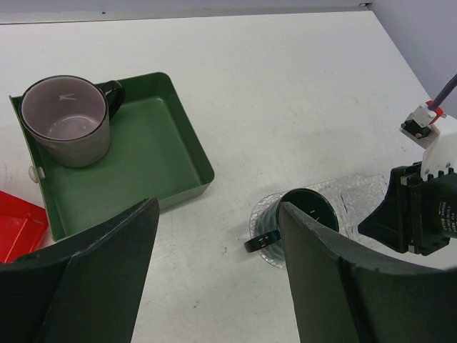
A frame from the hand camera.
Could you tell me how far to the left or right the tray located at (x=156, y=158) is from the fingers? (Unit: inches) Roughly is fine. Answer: About 4 in to the left, I think.
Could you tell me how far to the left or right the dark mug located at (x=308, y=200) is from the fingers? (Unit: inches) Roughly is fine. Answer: About 4 in to the right, I think.
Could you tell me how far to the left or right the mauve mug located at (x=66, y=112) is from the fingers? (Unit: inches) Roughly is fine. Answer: About 9 in to the left, I think.
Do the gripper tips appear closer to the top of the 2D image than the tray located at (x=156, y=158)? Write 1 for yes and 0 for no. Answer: 0.
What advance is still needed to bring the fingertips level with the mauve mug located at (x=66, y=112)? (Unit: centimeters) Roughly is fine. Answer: Around 22 cm forward.
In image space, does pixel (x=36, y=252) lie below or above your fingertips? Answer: In the image, pixel (x=36, y=252) is below the fingertips.
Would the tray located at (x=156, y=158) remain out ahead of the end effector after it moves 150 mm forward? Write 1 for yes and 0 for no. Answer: 1
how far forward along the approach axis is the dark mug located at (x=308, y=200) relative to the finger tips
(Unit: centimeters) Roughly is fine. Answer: 13 cm along the approach axis.
